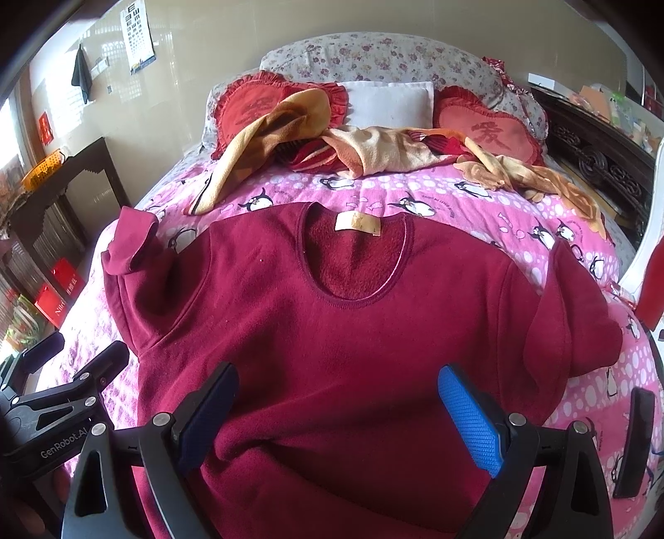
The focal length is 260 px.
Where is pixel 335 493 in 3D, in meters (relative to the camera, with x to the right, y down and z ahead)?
(0.001, 0.135, 0.135)

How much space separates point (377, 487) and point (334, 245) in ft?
0.71

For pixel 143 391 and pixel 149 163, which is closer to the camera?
pixel 143 391

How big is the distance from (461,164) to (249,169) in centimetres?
33.6

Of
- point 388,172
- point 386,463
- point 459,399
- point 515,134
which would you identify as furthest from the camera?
point 515,134

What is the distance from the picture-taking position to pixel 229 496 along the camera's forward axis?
0.13 metres

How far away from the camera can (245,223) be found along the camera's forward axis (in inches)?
10.28

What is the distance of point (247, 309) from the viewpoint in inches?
9.27

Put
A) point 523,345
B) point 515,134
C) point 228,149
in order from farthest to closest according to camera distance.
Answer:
point 515,134, point 228,149, point 523,345

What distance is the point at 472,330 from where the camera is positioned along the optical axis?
194 mm

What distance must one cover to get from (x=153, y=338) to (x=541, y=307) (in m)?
0.37

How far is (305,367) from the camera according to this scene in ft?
0.67

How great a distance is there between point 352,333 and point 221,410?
14.0 cm

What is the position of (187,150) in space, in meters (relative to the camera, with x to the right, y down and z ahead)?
(-0.825, -0.811, 1.097)

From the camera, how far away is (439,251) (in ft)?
0.74

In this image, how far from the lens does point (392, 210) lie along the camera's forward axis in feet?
0.88

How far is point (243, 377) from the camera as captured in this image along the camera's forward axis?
0.19 m

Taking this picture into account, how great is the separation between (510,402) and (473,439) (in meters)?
0.13

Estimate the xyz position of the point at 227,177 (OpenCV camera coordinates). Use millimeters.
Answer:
(-147, -161, 303)

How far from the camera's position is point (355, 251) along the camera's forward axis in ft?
0.80

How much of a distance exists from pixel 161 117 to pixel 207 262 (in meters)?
1.38

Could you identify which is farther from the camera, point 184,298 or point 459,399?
point 184,298
